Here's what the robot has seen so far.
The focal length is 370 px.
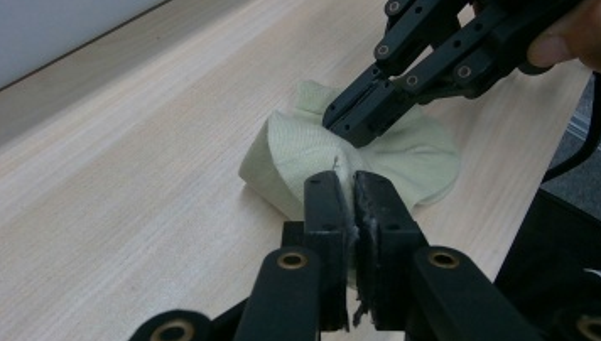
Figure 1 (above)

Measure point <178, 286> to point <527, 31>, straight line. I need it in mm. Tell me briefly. Just about 177 millimetres.
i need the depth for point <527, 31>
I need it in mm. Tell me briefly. Close to 140 millimetres.
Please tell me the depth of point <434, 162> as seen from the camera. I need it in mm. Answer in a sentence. Point <434, 162> sits about 204 millimetres away.
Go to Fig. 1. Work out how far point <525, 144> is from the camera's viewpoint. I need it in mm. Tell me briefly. Depth: 219 millimetres.
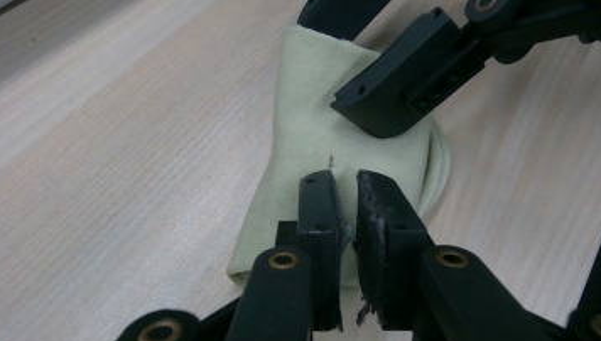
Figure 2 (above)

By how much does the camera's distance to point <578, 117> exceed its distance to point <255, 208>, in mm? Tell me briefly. About 52 millimetres.
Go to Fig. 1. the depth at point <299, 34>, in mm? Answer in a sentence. The depth is 240 millimetres.
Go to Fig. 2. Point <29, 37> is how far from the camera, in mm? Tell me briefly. Roughly 158 millimetres from the viewpoint.
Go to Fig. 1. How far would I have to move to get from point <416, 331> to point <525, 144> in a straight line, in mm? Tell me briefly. Just about 194 millimetres.
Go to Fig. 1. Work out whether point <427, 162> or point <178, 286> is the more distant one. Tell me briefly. Point <427, 162>, by depth.
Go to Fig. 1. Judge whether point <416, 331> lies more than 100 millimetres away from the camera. No
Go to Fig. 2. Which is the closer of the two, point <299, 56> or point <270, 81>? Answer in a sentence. I'd say point <299, 56>.
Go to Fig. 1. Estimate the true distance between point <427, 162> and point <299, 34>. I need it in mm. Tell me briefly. 117 millimetres or so.
